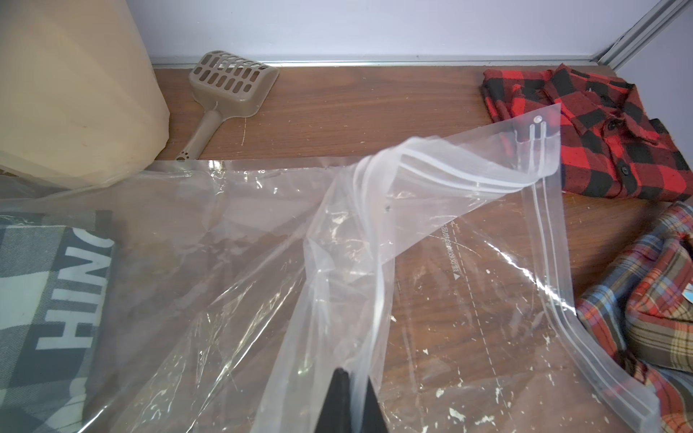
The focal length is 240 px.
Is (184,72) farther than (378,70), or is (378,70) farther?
(378,70)

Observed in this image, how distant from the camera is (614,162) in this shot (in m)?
0.340

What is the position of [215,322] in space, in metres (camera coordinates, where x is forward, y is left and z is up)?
(0.222, 0.120, -0.080)

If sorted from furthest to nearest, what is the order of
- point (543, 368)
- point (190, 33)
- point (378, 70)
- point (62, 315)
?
point (378, 70)
point (190, 33)
point (543, 368)
point (62, 315)

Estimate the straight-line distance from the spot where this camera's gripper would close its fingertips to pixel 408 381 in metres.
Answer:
0.171

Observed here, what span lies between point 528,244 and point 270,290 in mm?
312

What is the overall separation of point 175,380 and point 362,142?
310 millimetres

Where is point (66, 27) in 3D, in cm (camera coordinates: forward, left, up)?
(14.8, 17.0, 11.5)

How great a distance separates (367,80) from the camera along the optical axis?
0.380m

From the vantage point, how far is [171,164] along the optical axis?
0.266 metres

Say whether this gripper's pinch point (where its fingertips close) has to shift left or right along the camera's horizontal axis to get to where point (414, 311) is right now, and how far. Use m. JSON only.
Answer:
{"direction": "right", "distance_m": 0.071}

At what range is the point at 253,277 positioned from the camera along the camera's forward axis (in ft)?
0.798

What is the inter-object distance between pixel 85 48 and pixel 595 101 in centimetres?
61.5

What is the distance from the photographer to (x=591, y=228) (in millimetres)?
333

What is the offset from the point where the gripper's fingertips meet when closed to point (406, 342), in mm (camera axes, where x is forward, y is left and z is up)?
(148, -60, -55)

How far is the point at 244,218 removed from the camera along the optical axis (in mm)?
264

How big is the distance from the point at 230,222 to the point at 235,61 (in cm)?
20.6

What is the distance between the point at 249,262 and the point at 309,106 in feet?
0.721

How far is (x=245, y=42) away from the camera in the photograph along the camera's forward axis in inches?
13.03

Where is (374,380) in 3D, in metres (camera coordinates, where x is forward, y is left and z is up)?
(0.222, -0.025, -0.130)

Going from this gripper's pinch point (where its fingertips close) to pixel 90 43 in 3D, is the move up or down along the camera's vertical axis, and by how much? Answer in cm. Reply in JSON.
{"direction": "up", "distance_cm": 16.7}

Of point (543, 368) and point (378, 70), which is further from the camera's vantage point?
point (378, 70)

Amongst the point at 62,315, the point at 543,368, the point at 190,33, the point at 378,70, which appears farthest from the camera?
the point at 378,70

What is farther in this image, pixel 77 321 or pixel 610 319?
pixel 610 319

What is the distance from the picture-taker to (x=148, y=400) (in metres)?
0.196

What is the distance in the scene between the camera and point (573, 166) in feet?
1.073

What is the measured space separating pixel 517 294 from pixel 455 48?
1.207 ft
